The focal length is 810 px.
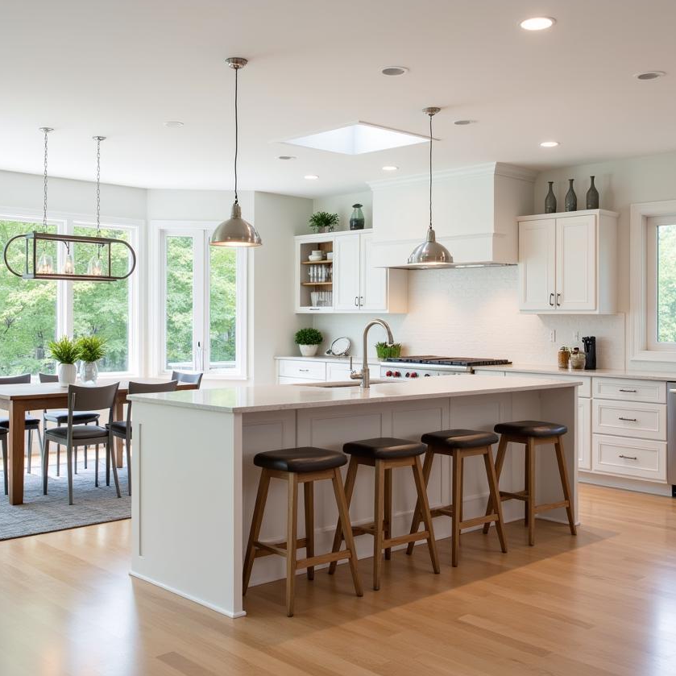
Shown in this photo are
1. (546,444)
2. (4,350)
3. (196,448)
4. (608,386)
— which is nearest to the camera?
(196,448)

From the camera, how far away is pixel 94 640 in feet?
10.6

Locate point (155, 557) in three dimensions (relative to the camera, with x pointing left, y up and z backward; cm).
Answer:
(89, -107, -395)

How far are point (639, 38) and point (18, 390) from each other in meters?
4.71

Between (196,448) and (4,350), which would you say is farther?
(4,350)

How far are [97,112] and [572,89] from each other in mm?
2944

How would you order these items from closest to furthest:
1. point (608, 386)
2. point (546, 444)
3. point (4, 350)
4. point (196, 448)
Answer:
point (196, 448) < point (546, 444) < point (608, 386) < point (4, 350)

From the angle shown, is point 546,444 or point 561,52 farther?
point 546,444

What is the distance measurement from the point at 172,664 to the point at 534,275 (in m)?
4.87

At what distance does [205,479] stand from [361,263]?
191 inches

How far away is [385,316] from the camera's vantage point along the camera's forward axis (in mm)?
8473

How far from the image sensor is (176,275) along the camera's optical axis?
8.64 metres

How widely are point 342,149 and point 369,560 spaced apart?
11.0ft

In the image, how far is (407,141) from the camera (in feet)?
19.9

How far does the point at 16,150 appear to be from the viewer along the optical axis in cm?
644

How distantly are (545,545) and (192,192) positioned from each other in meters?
5.44

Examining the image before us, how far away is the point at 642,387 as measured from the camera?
240 inches

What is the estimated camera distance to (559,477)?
5.31 meters

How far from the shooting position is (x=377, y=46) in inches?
154

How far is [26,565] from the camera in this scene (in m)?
4.27

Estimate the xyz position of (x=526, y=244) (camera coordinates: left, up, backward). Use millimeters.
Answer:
(-1608, 798, -6976)

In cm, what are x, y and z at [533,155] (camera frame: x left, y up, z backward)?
(-157, 146, -654)

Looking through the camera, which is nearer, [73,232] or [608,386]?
[608,386]
